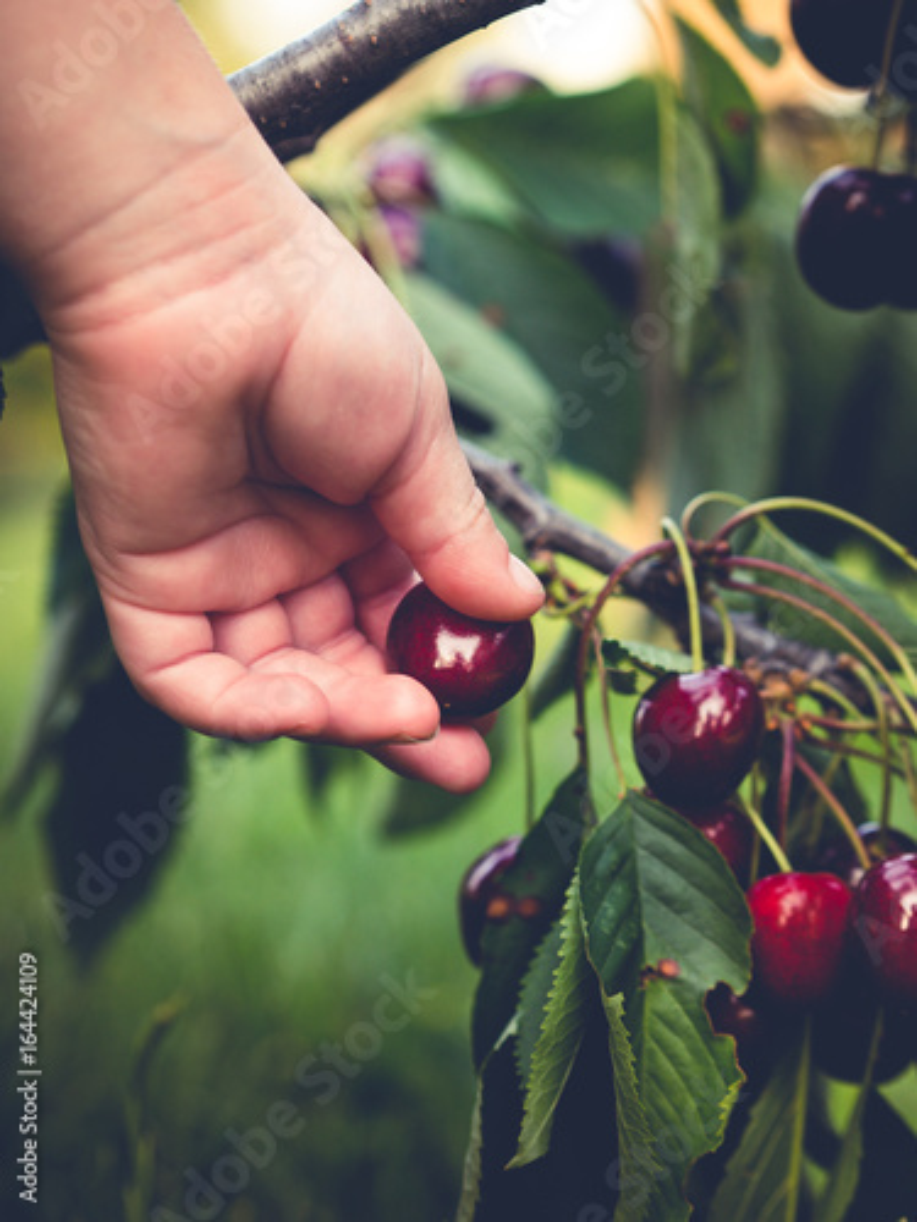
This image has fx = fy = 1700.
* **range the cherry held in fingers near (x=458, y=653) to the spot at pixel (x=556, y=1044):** 5.9 centimeters
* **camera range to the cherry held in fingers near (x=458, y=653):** 25.6 centimeters
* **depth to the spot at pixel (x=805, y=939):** 25.3 centimeters
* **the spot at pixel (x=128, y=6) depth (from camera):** 24.9 centimeters
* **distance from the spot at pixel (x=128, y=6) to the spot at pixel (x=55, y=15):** 1.1 centimeters
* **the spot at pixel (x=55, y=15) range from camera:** 24.5 centimeters
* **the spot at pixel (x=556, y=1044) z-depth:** 24.1 centimeters
